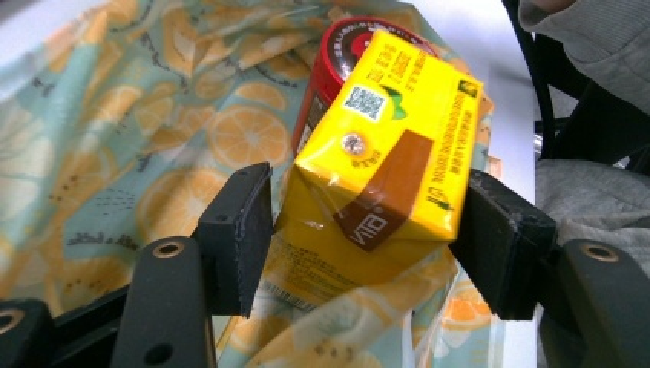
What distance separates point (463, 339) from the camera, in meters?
0.169 meters.

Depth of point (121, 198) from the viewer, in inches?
6.5 inches.

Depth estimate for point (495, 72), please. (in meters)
0.309 meters.

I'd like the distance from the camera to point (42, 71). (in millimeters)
104 millimeters.

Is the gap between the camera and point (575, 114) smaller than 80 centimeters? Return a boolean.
True

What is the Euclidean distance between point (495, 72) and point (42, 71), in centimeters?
33.0 centimeters.

